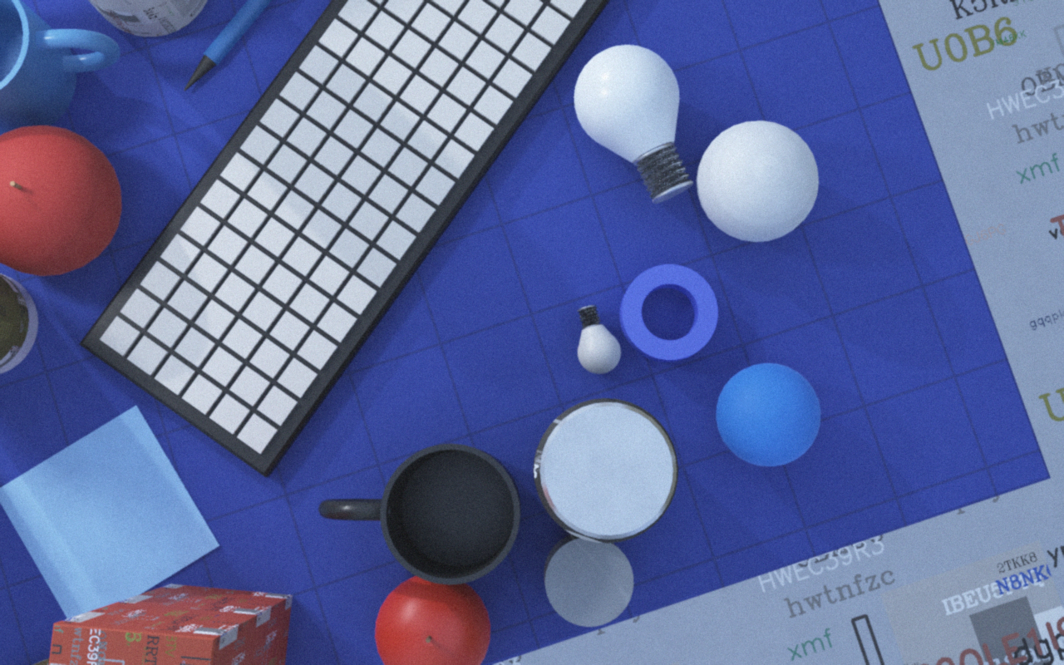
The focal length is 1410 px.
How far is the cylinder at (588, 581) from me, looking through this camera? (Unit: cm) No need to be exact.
Approx. 74 cm

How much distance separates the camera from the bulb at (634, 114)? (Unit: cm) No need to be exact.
Approx. 76 cm

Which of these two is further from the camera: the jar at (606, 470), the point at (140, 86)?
The point at (140, 86)

